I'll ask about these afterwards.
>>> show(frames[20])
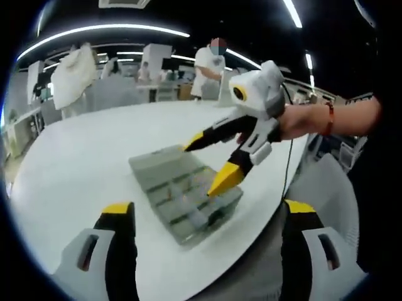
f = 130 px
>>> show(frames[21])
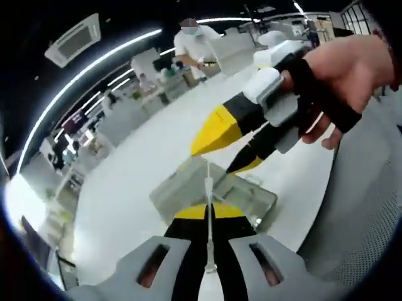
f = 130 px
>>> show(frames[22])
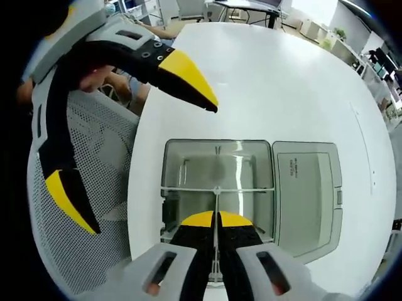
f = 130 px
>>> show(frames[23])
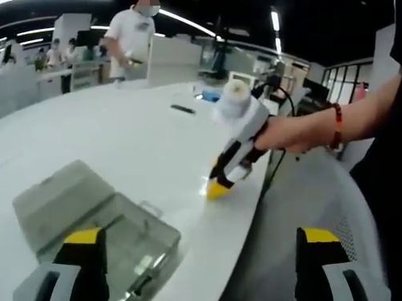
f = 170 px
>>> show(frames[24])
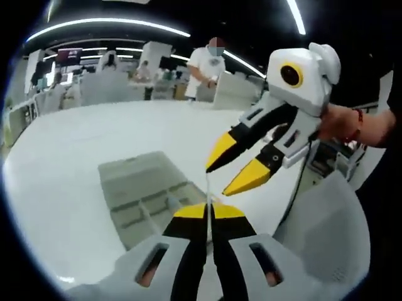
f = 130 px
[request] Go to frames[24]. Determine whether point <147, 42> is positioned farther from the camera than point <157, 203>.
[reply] Yes.
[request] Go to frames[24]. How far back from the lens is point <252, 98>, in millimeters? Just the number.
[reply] 1586
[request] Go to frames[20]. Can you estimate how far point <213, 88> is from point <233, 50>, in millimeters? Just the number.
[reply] 3729
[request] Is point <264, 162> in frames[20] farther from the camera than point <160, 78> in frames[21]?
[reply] No.
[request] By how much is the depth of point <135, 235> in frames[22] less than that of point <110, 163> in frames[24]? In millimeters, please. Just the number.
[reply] 83
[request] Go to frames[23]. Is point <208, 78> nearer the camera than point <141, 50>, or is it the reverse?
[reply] point <141, 50>
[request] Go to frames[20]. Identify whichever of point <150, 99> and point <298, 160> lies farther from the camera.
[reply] point <150, 99>
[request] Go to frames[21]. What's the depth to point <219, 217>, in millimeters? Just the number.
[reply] 80
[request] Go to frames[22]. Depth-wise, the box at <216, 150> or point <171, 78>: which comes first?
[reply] point <171, 78>
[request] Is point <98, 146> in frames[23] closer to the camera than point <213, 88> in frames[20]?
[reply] Yes.
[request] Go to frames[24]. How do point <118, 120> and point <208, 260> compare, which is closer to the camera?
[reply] point <208, 260>
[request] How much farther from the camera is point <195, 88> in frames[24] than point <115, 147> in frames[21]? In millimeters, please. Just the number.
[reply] 444
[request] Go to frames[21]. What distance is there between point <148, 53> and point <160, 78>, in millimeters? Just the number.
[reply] 1587
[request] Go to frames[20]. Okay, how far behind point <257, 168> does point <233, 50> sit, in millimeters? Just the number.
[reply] 3467
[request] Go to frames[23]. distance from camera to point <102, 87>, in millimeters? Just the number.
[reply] 980
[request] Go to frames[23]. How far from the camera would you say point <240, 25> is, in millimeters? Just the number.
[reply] 3959
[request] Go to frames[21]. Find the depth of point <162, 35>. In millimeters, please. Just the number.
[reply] 3155
